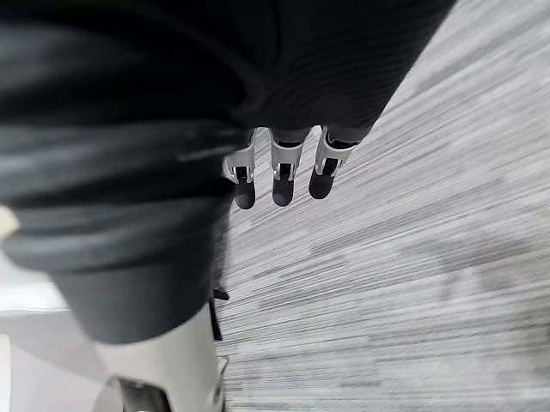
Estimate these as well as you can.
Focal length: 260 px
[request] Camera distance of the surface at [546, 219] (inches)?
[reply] Somewhere near 16.5in.
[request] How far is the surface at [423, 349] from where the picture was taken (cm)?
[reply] Somewhere near 50.6cm.
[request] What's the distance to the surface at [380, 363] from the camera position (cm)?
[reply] I'd estimate 55.5cm.
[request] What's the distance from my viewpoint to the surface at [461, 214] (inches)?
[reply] About 19.8in from the camera.
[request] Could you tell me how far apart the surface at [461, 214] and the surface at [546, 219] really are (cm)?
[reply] Roughly 11.9cm in a straight line.
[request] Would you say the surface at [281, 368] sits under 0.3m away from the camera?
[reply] no
